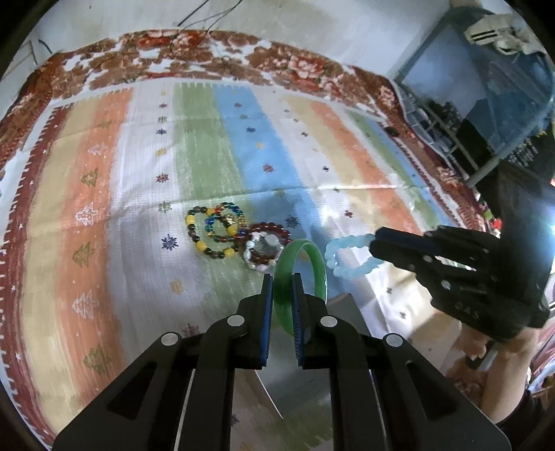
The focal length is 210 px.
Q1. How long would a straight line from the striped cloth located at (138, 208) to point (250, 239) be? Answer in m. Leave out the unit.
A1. 0.174

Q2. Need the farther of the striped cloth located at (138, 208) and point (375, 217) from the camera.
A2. point (375, 217)

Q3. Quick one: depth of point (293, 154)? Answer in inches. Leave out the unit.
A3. 17.3

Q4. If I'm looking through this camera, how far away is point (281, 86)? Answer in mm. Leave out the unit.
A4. 625

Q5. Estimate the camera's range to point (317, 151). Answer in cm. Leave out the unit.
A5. 48.2

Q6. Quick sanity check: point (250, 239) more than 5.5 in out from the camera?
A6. yes

